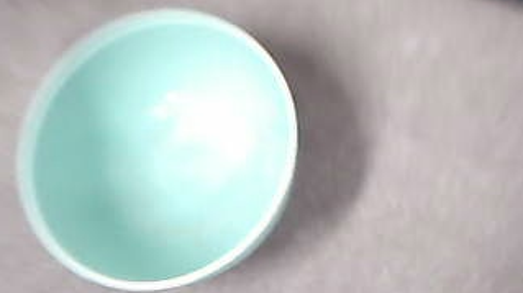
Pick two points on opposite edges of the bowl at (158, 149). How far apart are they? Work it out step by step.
Actual size ≈ 11.6 cm
Edge pixels: (157, 10), (157, 288)
Apparent size = 288 - 10 = 278 px
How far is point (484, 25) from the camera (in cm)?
34.3
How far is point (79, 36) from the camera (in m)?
0.395
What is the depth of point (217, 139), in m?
0.357
